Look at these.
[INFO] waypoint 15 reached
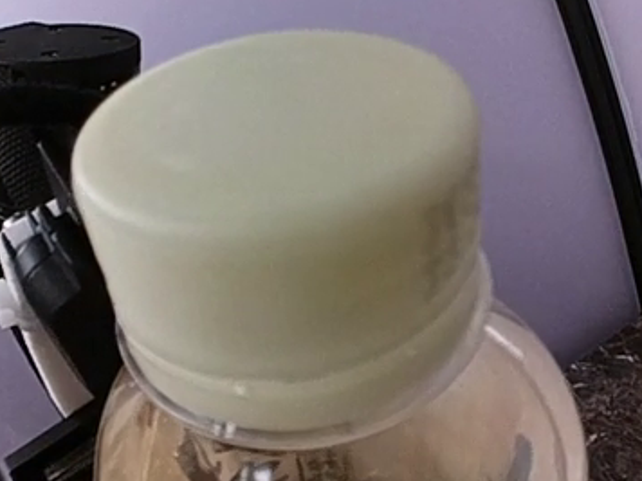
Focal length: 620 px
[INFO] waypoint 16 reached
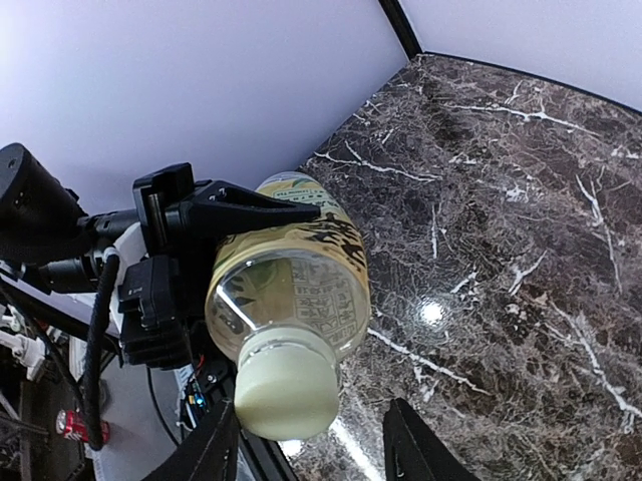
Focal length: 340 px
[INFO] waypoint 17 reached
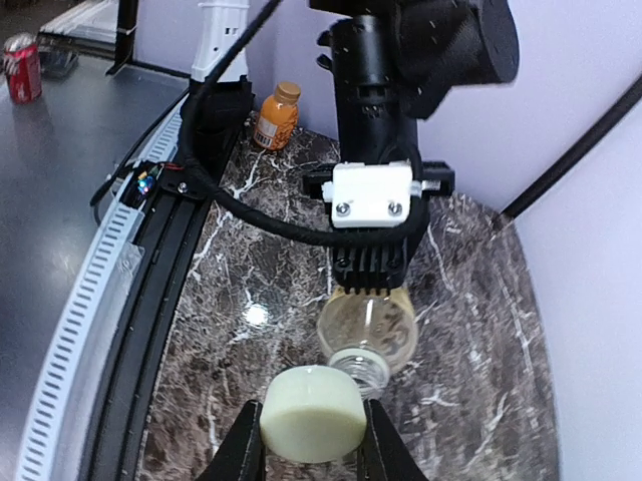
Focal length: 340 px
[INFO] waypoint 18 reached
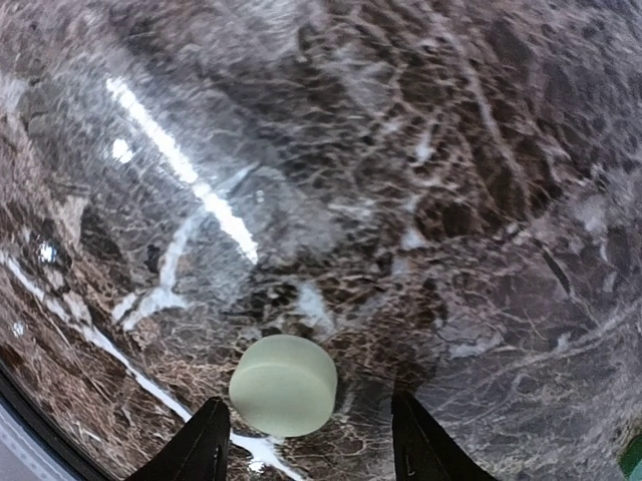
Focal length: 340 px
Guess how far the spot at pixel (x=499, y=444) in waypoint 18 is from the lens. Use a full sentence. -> The depth of the spot at pixel (x=499, y=444) in waypoint 18 is 3.8 inches.
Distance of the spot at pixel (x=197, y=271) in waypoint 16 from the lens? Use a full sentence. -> Looking through the camera, the spot at pixel (x=197, y=271) in waypoint 16 is about 7.3 inches away.
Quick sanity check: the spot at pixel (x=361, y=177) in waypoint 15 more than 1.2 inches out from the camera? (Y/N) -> Y
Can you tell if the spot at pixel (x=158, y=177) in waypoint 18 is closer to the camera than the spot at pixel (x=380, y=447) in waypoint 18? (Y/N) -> Y
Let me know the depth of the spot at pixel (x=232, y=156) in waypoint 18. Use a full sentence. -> The distance from the camera to the spot at pixel (x=232, y=156) in waypoint 18 comes out to 3.1 inches.
